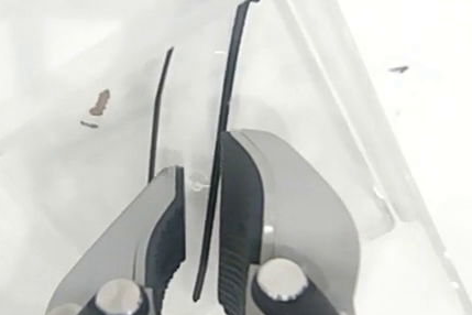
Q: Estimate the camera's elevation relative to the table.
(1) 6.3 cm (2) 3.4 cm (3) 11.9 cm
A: (3)
